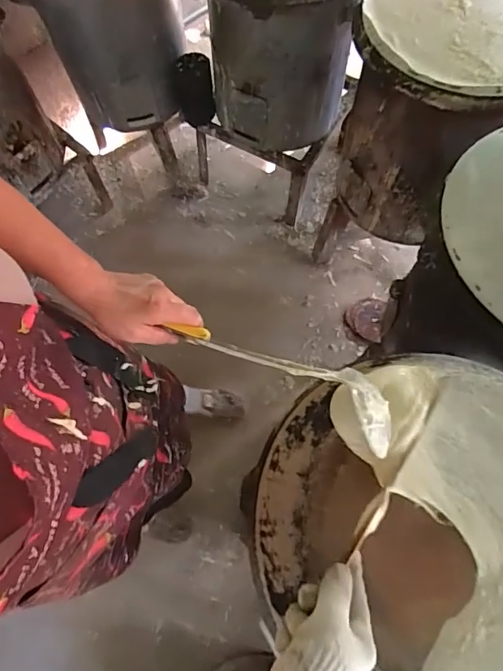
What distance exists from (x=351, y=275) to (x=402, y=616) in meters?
1.17

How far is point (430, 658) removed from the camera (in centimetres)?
52.0

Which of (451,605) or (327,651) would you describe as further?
(451,605)

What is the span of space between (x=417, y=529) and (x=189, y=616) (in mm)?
928

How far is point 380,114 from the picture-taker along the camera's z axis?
36.13 inches

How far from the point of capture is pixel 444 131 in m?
0.83

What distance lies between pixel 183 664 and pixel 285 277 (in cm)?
108.0

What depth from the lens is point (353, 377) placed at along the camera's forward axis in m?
0.52

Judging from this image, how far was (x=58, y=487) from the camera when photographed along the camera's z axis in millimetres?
248

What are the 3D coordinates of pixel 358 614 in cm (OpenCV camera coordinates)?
(9.6, 25.4, 47.7)

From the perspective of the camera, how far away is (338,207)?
129.9 centimetres

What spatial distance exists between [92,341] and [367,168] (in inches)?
31.78

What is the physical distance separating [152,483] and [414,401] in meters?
0.36

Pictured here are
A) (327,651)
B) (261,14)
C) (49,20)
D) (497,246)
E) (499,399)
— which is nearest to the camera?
(327,651)

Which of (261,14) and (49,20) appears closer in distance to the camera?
(261,14)

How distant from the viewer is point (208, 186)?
1.69 metres

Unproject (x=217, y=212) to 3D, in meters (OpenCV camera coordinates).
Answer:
(-0.129, -0.454, 1.672)

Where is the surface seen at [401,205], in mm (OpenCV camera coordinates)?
(339, -304, 1086)

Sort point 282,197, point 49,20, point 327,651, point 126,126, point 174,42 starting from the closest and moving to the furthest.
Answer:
point 327,651 → point 49,20 → point 174,42 → point 126,126 → point 282,197

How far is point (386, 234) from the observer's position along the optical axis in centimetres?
121.3

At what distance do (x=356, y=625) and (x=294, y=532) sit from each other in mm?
111

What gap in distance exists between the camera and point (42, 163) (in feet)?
4.02

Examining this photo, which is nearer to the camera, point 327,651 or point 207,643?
point 327,651
